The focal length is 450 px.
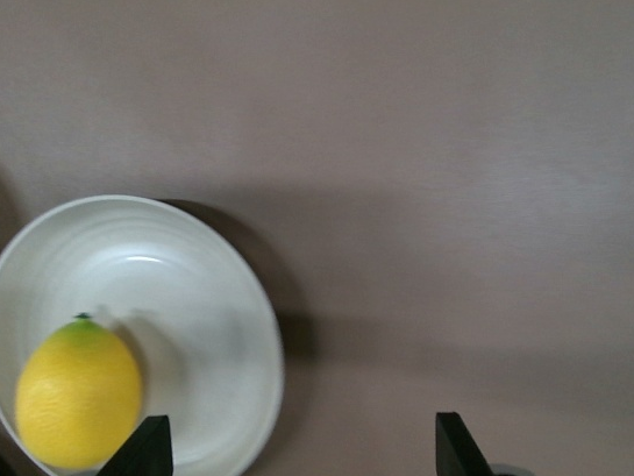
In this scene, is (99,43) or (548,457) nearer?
(548,457)

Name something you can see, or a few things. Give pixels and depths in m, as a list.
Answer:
- lemon (79, 393): 0.249 m

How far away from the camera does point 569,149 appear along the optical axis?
0.250 meters

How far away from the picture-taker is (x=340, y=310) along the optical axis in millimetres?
280

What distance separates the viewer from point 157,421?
14.1cm

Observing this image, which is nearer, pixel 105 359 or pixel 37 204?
pixel 105 359

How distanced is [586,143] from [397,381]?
0.178m

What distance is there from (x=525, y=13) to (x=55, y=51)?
0.954 feet

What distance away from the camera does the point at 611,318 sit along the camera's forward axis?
0.828 feet

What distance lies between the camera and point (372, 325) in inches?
10.90

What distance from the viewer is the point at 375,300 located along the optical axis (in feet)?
0.904

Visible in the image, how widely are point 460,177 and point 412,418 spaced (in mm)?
152

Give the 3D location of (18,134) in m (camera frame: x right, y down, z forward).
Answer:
(-0.201, -0.069, 0.310)

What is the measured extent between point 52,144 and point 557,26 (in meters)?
0.320

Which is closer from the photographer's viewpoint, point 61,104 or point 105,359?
point 105,359

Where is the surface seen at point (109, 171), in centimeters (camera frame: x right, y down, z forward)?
(-13.5, -4.3, 30.1)

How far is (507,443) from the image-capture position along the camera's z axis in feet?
0.877

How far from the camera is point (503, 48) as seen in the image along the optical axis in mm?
254
